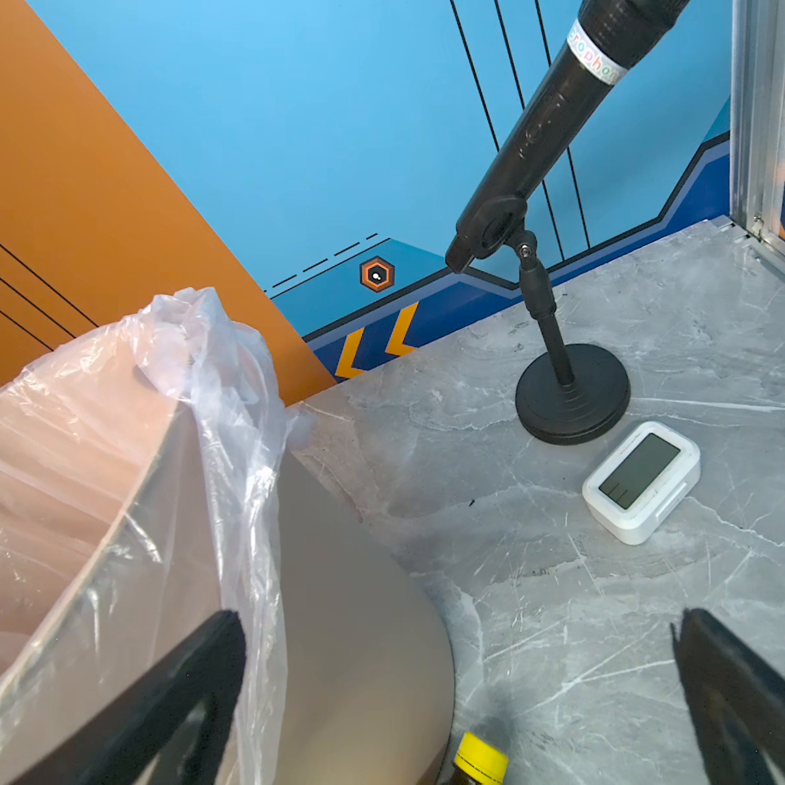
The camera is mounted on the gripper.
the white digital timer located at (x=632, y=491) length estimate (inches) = 3.6
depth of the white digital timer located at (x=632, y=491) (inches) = 13.3
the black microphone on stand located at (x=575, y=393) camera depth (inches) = 17.0
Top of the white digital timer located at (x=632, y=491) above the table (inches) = 1.3
